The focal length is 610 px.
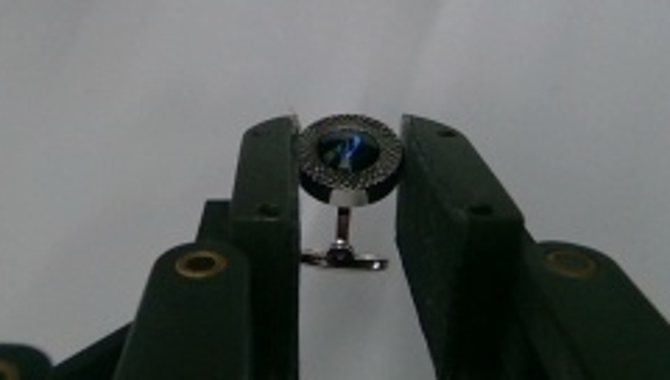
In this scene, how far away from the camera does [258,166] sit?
0.089 m

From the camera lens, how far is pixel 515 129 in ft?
0.497

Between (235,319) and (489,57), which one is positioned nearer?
(235,319)

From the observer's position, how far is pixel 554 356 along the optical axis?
6.5cm

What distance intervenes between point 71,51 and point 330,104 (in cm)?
7.1

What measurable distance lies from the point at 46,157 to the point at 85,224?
21 millimetres

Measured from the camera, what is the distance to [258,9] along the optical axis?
155mm

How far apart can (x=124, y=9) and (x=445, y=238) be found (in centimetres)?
11.6

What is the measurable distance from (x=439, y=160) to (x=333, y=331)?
7.1 centimetres

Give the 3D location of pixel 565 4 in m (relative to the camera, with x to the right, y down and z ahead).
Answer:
(0.058, -0.047, 0.154)

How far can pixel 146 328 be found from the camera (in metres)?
0.061

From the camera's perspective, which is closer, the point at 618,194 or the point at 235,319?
the point at 235,319

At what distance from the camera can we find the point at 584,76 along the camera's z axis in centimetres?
15.2

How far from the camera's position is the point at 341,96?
15.3 centimetres

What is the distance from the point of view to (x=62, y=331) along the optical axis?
0.149 metres

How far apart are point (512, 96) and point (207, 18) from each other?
8.0 centimetres

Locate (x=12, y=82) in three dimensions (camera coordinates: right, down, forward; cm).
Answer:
(-8.7, -2.9, 15.4)

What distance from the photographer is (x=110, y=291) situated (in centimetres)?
15.0

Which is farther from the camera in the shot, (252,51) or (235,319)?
(252,51)

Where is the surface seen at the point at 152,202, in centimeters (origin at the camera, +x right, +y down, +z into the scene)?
(-4.7, 0.3, 15.1)

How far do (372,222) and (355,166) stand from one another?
0.154 ft
